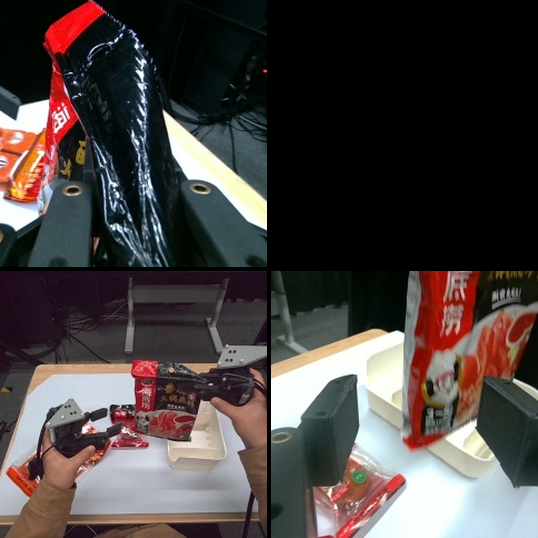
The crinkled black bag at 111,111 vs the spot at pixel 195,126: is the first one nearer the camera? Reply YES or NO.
YES

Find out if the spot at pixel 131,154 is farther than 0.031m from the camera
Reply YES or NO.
YES

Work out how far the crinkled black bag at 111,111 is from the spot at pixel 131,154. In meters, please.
approximately 0.018m

